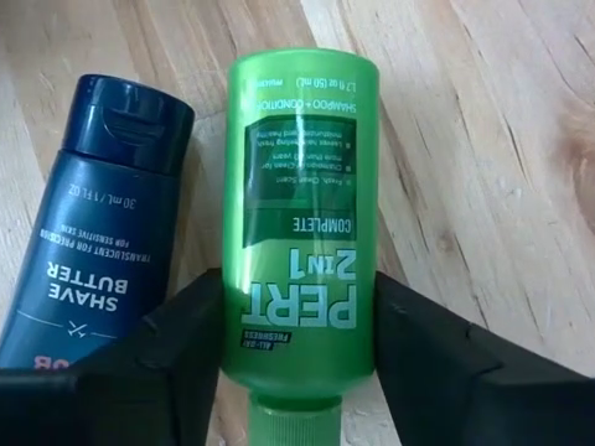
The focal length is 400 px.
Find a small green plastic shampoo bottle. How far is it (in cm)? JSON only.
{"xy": [293, 212], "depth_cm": 8.8}
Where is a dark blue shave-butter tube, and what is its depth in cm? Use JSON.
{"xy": [96, 236], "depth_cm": 8.9}
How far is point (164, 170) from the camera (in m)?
0.095
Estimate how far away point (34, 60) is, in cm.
11.5
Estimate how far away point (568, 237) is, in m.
0.117
